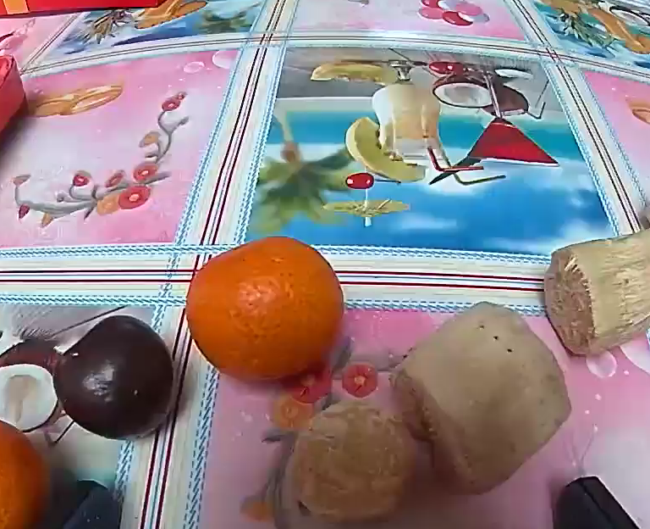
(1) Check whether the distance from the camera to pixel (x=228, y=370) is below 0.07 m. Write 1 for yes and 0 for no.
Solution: 0
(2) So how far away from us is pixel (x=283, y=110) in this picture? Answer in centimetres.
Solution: 20.2 cm
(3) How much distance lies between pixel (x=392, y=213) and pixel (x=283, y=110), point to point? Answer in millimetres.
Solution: 71 mm
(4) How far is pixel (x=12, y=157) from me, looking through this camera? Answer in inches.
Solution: 7.7 in
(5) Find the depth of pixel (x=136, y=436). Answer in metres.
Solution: 0.109 m
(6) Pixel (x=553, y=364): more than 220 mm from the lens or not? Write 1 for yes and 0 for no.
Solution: 0
